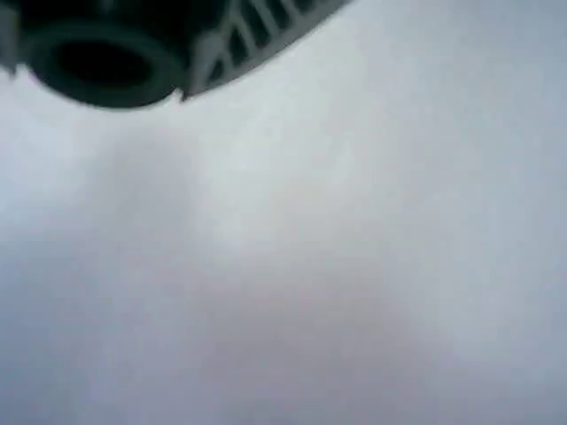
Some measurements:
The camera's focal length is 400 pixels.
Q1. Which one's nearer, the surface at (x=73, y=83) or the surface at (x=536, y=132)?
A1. The surface at (x=73, y=83).

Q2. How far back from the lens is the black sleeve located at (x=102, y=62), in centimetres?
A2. 9.4 centimeters.

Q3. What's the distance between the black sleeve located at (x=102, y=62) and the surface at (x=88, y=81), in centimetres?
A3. 0.5 centimeters.

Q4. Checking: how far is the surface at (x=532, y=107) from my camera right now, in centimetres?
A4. 15.8 centimeters.

